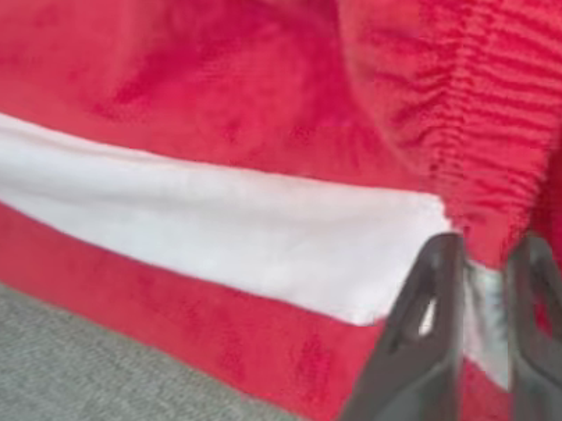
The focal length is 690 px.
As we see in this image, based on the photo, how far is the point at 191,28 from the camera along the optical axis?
0.414 feet

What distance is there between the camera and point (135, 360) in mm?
150

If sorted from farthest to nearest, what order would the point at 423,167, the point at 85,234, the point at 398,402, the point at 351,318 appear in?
the point at 85,234 → the point at 351,318 → the point at 423,167 → the point at 398,402

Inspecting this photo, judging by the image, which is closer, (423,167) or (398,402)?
(398,402)

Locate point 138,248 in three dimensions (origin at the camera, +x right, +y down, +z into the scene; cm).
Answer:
(-2.5, 0.7, 14.3)

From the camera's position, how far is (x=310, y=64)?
0.121m

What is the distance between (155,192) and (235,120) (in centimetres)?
2.0

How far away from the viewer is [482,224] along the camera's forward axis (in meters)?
0.095

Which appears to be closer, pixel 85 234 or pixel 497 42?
pixel 497 42

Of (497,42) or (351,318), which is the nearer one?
(497,42)

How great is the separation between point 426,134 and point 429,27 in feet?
0.050

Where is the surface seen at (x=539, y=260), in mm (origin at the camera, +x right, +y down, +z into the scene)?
(34, 7, 88)

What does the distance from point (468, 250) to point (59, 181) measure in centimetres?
8.0

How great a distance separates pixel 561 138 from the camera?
93mm

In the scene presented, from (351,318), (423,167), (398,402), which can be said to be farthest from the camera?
(351,318)

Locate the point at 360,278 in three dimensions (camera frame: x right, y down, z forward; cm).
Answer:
(1.4, 1.2, 12.4)

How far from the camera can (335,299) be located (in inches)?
5.02

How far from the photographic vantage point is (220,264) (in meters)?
0.136

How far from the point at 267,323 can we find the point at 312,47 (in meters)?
0.052

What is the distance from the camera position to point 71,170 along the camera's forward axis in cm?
14.0

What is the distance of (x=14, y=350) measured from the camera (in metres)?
0.163

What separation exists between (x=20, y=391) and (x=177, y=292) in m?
0.041

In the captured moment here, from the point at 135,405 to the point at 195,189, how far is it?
0.151 ft
